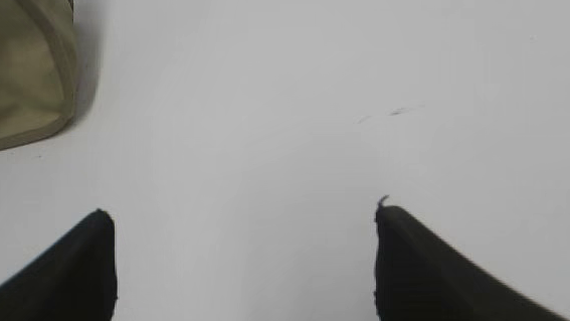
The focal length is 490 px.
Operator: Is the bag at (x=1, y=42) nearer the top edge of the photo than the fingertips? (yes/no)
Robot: Yes.
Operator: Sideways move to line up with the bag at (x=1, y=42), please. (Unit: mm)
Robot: 179 mm to the left, approximately.
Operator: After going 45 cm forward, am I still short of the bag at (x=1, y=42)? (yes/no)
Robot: no
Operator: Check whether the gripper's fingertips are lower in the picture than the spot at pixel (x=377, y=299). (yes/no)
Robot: No.
